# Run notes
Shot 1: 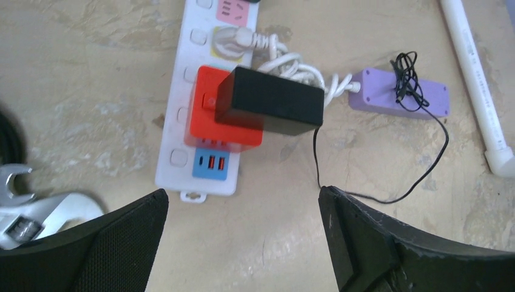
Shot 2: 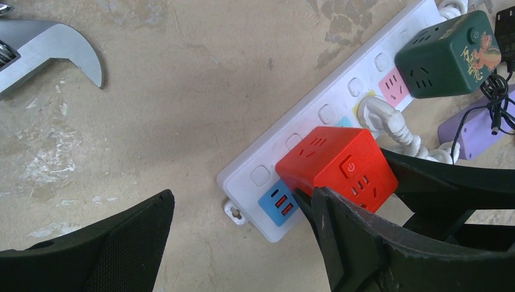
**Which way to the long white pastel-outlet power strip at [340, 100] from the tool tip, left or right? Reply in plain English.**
Right.

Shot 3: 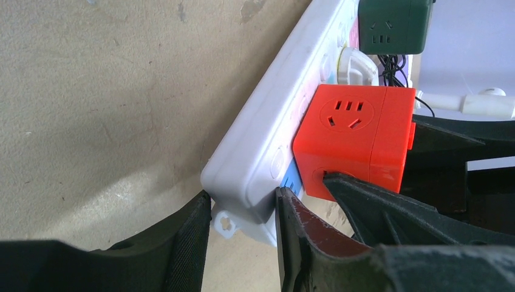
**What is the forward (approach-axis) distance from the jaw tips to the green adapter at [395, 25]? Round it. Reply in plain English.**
16 cm in the pointing direction.

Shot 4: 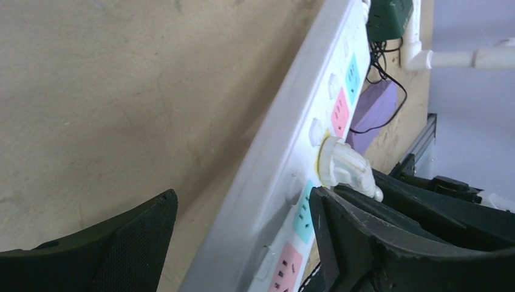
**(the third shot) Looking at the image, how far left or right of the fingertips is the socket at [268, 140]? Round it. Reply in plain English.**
Roughly 1 cm to the right for the socket at [268, 140].

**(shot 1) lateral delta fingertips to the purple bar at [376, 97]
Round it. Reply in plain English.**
Estimate: 16 cm to the right.

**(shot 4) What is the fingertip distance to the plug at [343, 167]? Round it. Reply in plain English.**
The plug at [343, 167] is 7 cm away.

